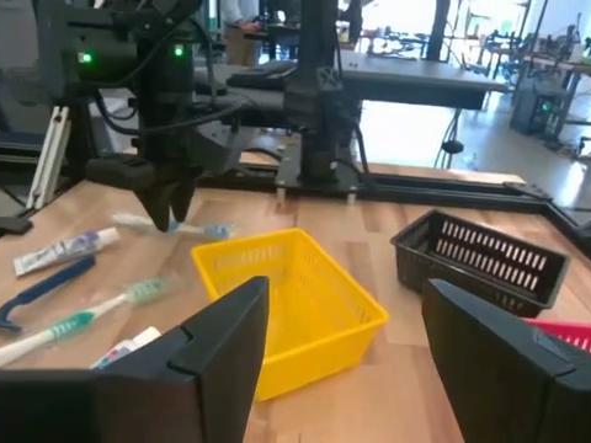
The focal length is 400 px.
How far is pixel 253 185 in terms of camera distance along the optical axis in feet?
2.07

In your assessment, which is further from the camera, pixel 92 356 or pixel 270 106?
pixel 270 106

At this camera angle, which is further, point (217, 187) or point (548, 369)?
point (217, 187)

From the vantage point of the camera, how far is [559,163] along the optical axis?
136.29 inches

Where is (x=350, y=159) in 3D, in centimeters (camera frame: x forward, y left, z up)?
(62.8, -8.7, 9.8)

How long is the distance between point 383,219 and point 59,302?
15.83 inches

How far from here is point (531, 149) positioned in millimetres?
3766

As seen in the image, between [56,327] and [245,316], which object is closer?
[245,316]

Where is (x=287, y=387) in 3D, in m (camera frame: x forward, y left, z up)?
(0.297, 0.005, -0.123)

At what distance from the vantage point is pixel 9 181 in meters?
0.63

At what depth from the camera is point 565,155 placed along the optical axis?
143.69 inches

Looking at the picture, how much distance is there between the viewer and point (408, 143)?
3096mm

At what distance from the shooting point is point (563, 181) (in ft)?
10.02

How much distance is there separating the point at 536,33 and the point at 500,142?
1042 mm

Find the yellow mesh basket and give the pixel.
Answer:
[296, 302]

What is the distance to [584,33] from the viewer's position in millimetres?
3619

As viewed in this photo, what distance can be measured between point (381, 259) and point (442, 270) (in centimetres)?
10.5

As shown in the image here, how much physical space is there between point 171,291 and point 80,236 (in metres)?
0.13
